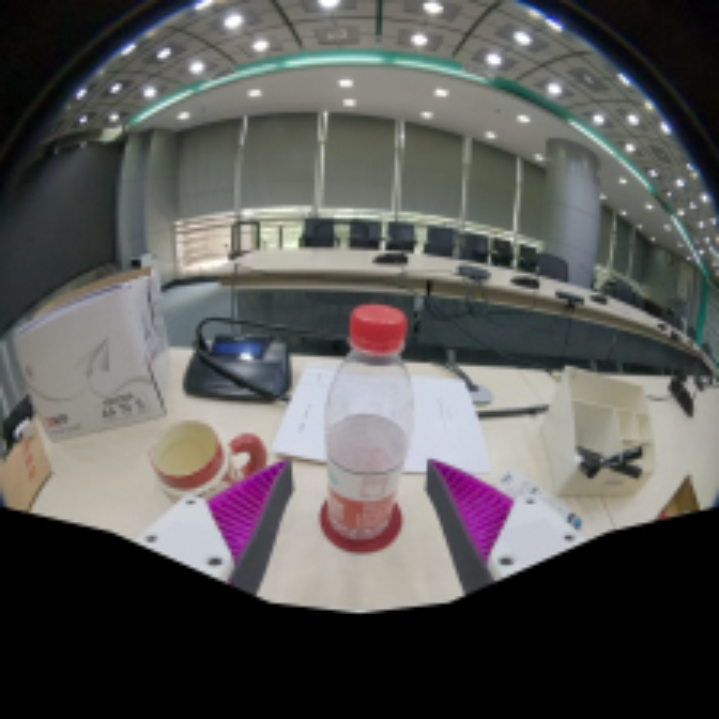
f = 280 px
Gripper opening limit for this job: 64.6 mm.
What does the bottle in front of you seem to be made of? Clear plastic
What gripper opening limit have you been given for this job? The gripper opening limit is 64.6 mm.
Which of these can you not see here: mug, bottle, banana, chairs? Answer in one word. Banana
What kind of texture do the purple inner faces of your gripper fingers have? They are covered in a row of raised ridges.
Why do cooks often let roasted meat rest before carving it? Resting helps the meat hold on to its juices when it is cut.
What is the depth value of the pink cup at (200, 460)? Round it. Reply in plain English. 0.2 meters.
